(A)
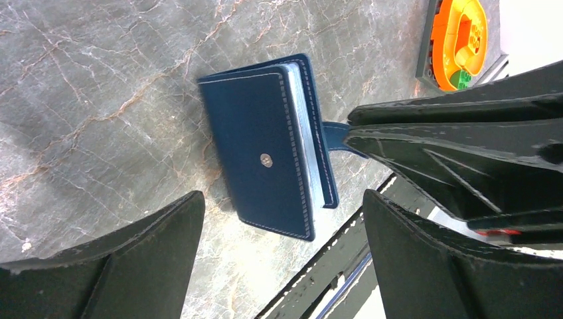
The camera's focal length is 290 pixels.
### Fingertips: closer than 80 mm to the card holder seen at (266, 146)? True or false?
true

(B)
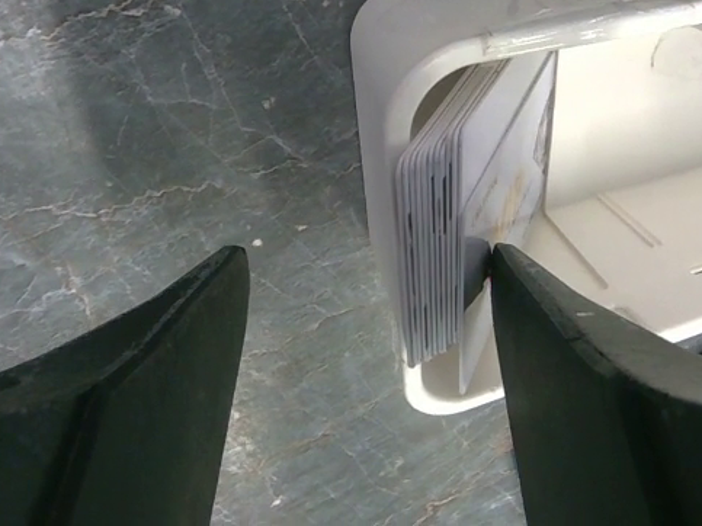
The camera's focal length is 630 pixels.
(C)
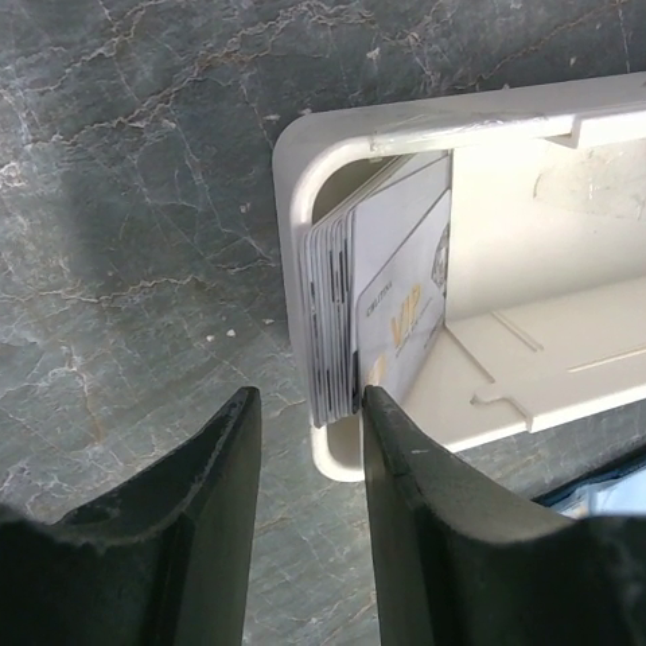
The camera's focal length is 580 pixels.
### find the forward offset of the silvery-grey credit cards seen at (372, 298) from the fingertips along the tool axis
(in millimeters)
18

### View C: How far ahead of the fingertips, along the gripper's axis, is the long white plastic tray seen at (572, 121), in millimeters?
42

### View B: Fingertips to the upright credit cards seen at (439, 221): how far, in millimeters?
31

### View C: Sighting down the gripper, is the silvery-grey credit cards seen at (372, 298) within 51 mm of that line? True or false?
true

